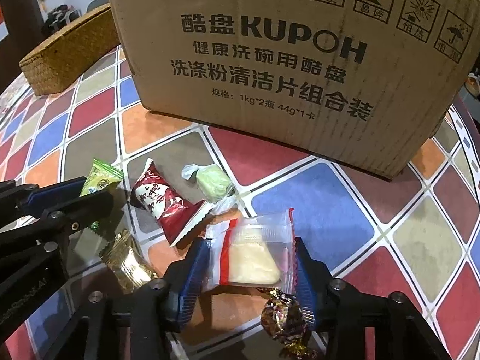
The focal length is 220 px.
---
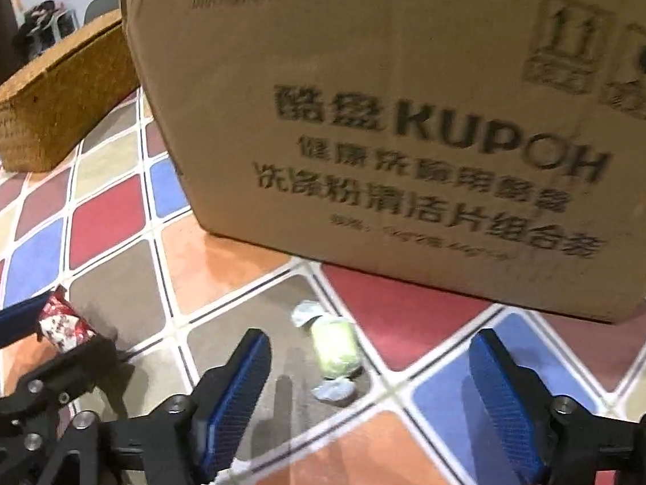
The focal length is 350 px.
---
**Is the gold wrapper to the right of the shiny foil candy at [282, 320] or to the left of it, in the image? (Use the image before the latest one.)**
left

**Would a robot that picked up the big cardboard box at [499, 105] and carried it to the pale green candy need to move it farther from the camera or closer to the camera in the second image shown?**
farther

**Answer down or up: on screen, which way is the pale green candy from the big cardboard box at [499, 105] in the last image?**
down

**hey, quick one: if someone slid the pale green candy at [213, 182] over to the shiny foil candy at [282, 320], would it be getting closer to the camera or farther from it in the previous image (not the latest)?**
closer

